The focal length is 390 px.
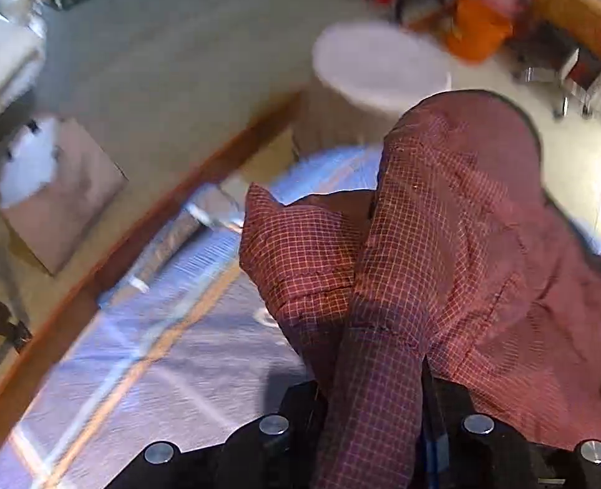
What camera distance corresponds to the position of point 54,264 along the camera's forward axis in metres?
0.815

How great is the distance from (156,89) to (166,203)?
45.3 centimetres

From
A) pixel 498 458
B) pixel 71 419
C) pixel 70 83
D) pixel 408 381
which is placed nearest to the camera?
pixel 498 458

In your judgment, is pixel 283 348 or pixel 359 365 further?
pixel 283 348

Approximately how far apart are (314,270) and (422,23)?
1.941 metres

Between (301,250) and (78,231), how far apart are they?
36.23 inches

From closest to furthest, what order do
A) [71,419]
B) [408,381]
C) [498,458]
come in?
[498,458]
[408,381]
[71,419]

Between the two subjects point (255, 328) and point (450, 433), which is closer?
point (450, 433)

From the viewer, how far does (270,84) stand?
3.876 ft

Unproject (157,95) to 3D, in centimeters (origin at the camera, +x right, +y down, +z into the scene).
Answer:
(-48.4, -47.3, 112.2)

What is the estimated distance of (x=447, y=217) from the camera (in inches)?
4.74

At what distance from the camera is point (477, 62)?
5.250 feet

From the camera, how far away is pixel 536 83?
5.257ft

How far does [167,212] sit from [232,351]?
2.525ft

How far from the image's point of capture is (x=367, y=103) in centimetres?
66.9

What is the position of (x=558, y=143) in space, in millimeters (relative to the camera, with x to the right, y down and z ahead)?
(1149, -475, 1412)

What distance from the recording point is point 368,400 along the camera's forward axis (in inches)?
3.11

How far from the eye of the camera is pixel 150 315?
305 mm

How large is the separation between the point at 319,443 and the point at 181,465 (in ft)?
0.100

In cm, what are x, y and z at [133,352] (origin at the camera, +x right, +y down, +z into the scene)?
(-14.3, 8.7, 29.0)

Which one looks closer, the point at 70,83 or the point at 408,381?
the point at 408,381

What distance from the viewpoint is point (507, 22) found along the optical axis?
58.27 inches

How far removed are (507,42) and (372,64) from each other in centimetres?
160.0
